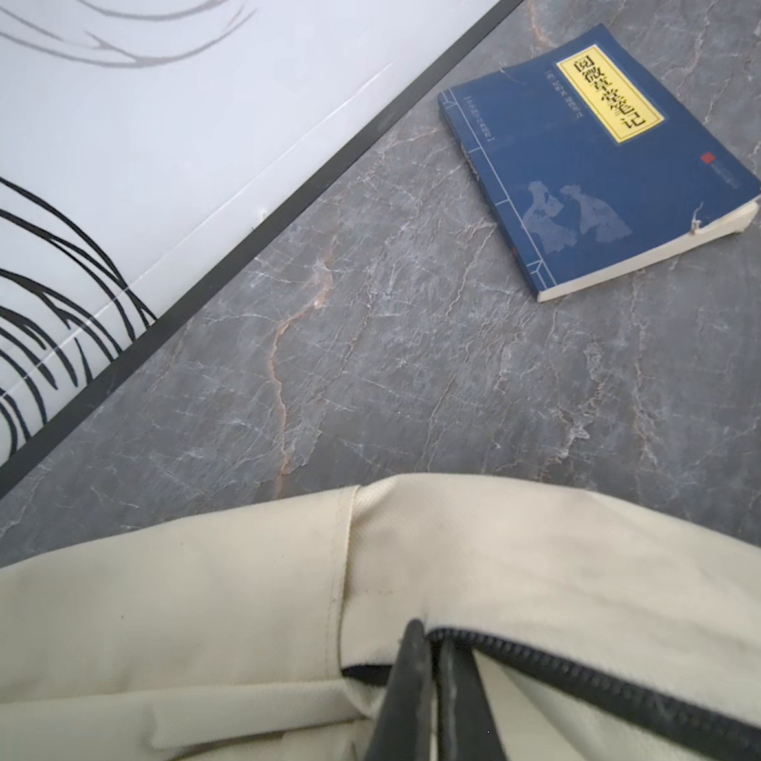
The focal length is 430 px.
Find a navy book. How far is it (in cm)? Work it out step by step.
Position in the image: (600, 165)
Opposite edges: (489, 205), (695, 117)
Size in pixels = sqrt((695 - 489)^2 + (205 - 117)^2) = 224 px
Actual size: about 13.5 cm
Depth = focal length * actual size / size in pixels = 430 * 13.5 / 224 = 25.9 cm
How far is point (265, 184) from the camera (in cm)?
31.7
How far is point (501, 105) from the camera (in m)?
0.307
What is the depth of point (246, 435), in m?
0.231
